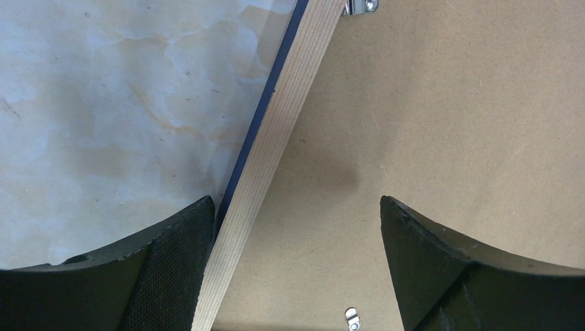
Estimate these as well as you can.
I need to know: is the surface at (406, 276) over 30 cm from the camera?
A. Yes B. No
B.
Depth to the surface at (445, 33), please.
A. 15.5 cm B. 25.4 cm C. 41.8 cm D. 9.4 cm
A.
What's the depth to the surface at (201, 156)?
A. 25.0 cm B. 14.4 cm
B.
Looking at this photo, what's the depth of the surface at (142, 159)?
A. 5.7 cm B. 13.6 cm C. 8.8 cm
B.
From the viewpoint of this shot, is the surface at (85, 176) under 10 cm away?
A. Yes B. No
B.
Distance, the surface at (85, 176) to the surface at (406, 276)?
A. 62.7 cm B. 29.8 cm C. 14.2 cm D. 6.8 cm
C.
